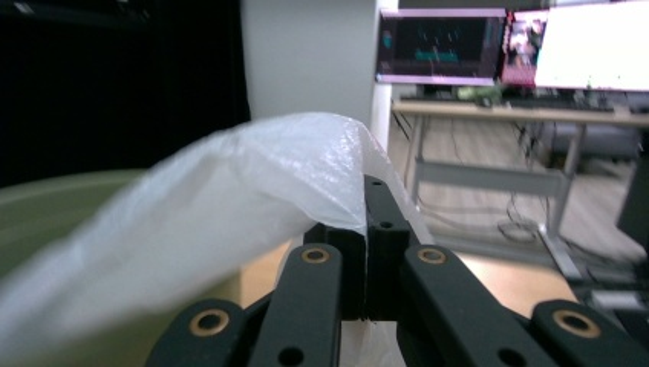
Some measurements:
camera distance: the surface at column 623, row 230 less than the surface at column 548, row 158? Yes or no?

yes

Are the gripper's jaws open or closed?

The jaws are closed on the white plastic.

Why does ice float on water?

Ice is less dense than liquid water because water expands when it freezes.

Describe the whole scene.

A black gripper holds a thin, whitish plastic sheet or bag that stretches to the left over a green rounded object. Behind it is a room with a desk carrying lit monitors, and cables lie on the floor beneath. A dark area fills the upper left.

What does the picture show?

A black robotic gripper is pinching a translucent white plastic bag or sheet in a room with a desk and monitors.

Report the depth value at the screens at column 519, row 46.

~1.56 meters

